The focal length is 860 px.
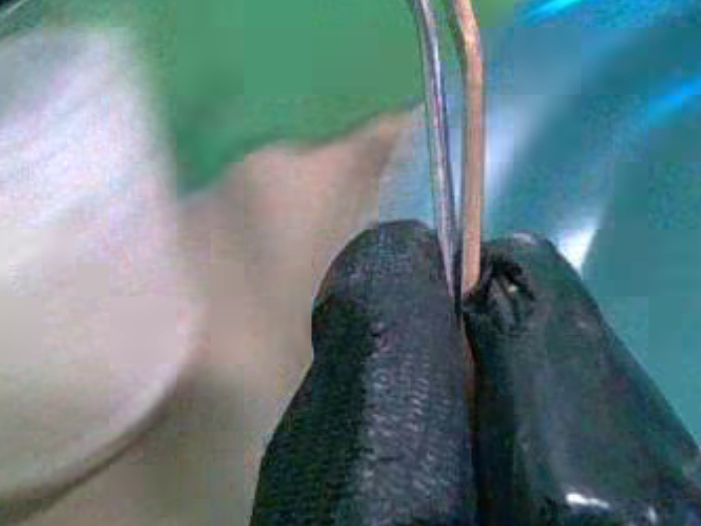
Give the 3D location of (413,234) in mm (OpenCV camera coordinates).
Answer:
(6, -3, 87)

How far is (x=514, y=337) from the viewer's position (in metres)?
0.072

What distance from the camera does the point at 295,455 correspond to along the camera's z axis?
66 millimetres

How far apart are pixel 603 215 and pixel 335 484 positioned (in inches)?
5.33

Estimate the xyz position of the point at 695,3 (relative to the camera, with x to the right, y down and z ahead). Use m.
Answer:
(0.077, -0.058, 0.185)

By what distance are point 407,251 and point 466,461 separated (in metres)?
0.025

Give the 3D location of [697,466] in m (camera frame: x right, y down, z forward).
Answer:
(0.026, 0.015, 0.065)

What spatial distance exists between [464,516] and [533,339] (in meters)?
0.016

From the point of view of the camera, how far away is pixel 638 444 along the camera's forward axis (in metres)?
0.062

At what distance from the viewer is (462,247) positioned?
0.284ft

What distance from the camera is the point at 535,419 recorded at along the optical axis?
63mm

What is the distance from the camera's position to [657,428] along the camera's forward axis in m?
0.065

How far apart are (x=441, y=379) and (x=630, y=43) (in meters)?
0.141

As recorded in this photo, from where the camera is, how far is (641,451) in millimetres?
62

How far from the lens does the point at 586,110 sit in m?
0.186

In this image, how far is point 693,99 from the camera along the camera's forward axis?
188mm
